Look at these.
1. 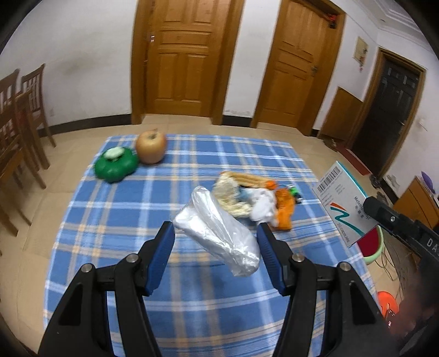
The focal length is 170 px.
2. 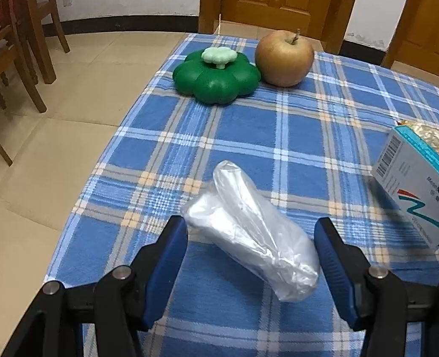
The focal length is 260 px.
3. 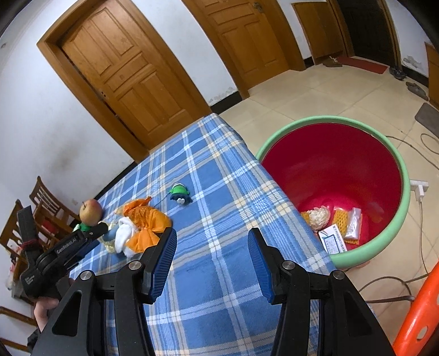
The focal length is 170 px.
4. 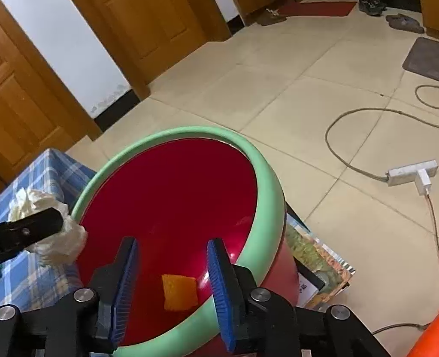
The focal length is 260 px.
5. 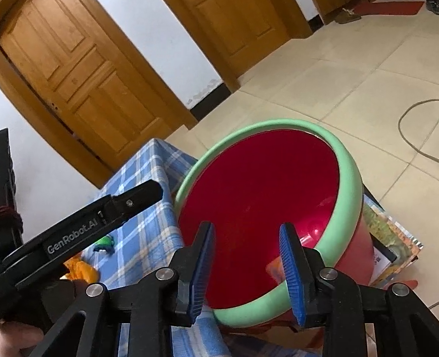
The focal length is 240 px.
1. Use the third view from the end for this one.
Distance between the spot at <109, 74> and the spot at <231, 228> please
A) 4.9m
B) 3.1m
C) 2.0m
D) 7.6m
C) 2.0m
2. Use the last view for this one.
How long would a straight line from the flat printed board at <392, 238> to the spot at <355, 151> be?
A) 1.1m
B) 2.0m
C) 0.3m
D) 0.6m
D) 0.6m
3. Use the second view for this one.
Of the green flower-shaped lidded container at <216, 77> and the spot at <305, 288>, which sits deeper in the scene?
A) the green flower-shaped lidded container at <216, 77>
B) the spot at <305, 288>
A) the green flower-shaped lidded container at <216, 77>
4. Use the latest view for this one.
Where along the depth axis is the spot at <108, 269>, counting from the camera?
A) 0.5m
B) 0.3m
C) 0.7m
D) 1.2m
B) 0.3m
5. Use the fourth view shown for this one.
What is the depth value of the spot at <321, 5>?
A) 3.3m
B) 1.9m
B) 1.9m
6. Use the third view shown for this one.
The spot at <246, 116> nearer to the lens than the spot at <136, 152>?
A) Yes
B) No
A) Yes
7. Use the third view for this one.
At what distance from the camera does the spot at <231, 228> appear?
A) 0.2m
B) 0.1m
A) 0.2m
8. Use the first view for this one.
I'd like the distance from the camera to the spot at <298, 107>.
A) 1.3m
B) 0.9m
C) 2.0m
C) 2.0m
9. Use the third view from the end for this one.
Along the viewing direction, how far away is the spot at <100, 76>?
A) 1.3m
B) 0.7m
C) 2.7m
A) 1.3m
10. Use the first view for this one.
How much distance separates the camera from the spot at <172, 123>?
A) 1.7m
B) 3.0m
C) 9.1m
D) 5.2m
A) 1.7m
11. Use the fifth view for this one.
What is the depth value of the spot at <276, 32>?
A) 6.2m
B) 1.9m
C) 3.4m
B) 1.9m
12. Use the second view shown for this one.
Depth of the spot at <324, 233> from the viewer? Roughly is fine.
0.1m.
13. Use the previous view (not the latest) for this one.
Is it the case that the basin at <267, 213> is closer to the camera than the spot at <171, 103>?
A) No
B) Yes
B) Yes
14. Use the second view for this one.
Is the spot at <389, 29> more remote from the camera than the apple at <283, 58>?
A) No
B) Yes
B) Yes
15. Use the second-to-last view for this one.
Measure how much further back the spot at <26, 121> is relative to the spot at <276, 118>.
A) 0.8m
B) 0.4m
B) 0.4m
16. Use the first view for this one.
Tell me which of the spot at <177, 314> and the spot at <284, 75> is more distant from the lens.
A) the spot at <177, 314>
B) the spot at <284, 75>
B) the spot at <284, 75>
